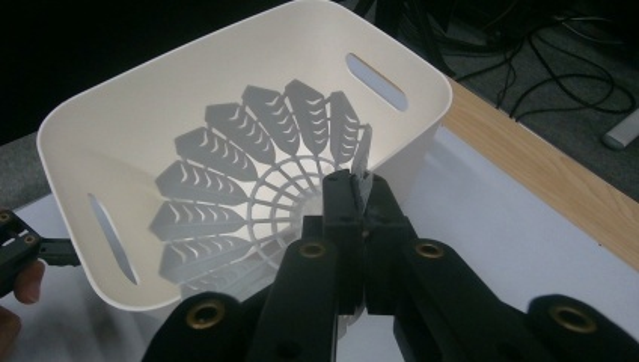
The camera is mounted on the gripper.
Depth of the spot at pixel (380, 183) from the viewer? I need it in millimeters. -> 108 mm
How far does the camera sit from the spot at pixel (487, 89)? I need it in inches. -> 53.3 in
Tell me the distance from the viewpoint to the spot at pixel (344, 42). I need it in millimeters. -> 311 mm
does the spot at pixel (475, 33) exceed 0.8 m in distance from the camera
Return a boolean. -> true
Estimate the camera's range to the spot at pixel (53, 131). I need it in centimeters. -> 22.7 cm
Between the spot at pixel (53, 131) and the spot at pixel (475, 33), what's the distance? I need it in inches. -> 67.9 in
